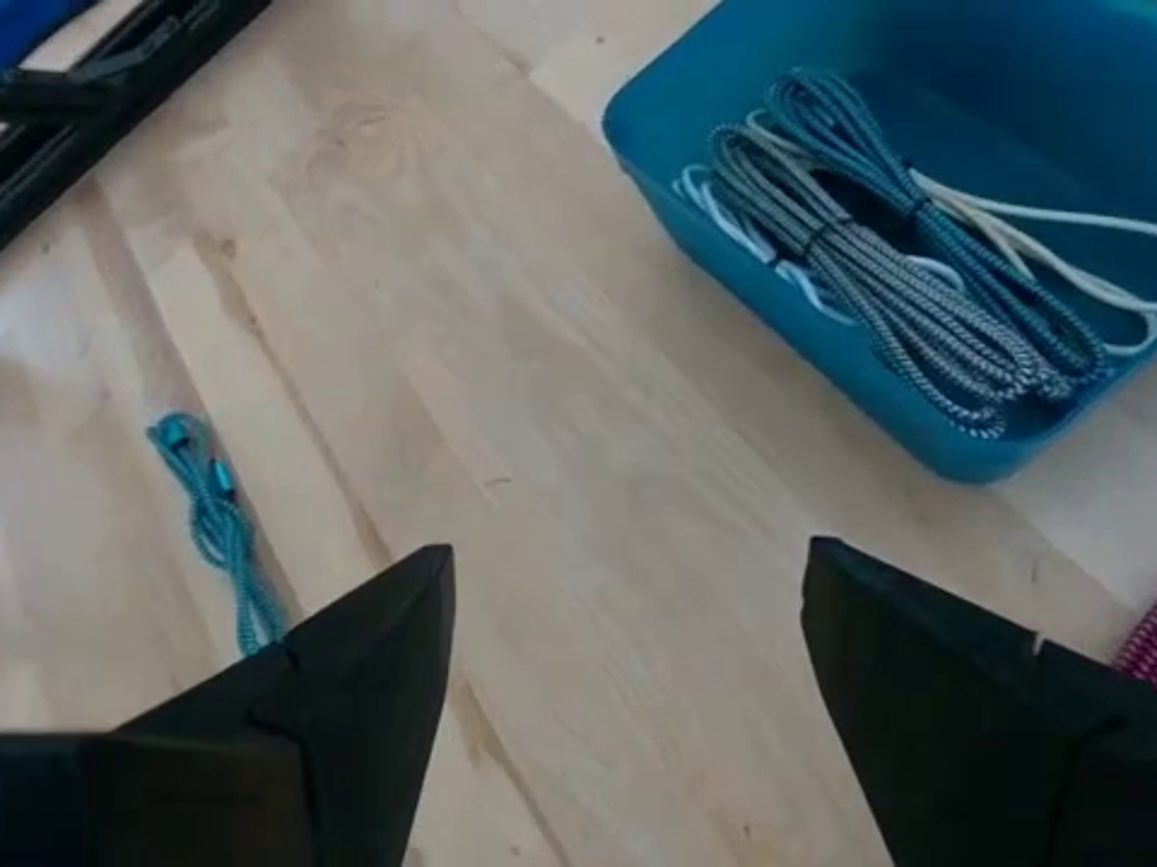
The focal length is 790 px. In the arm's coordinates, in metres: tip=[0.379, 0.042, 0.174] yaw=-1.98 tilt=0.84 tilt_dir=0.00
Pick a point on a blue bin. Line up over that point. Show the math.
Blue bin: pixel (1066, 104)
Where the gripper would land: (801, 684)
Gap right in the picture ≈ 0.113 m
Gap up in the picture ≈ 0.180 m
Picture right, in the arm's axes = (cos(yaw), sin(yaw)) = (cos(-1.98), sin(-1.98)) = (-0.398, -0.917)
Picture up, in the arm's axes = (-sin(yaw), cos(yaw)) = (0.917, -0.398)
Move = gap right * picture right + gap up * picture up = 0.113 * (-0.398, -0.917) + 0.180 * (0.917, -0.398) = (0.120, -0.175) m
New position = tip + move = (0.379, 0.042) + (0.120, -0.175) = (0.499, -0.133) m
Distance to move = sqrt(0.120^2 + (-0.175)^2) = 0.212 m
Lined up before moving (within 0.02 m)? 0.212 >= 0.02, so no
